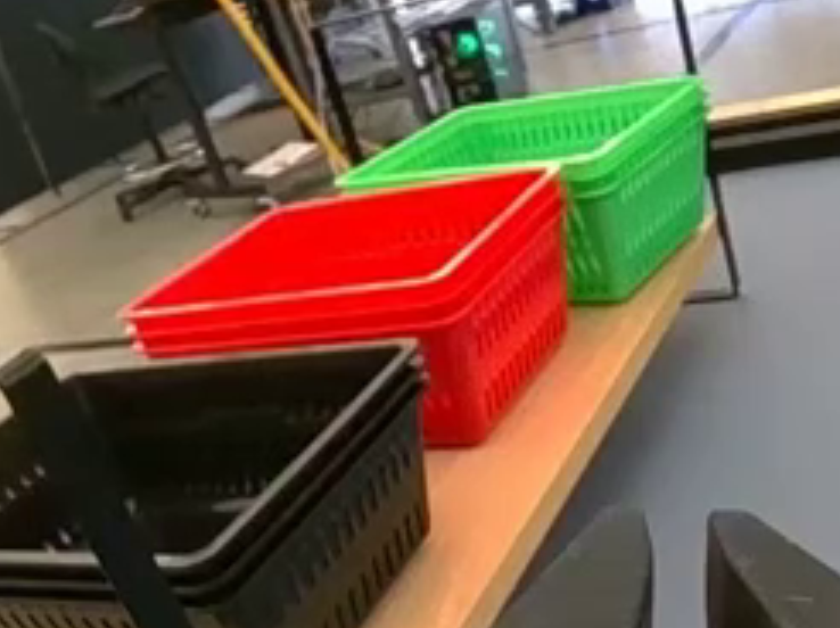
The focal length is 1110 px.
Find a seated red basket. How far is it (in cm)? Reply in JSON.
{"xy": [305, 298], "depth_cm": 38.0}
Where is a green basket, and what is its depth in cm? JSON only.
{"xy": [630, 186], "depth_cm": 47.5}
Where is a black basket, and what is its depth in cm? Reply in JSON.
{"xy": [25, 626], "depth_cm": 31.2}
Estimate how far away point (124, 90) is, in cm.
478.2
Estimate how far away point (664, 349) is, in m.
0.556
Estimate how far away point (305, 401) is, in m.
0.374
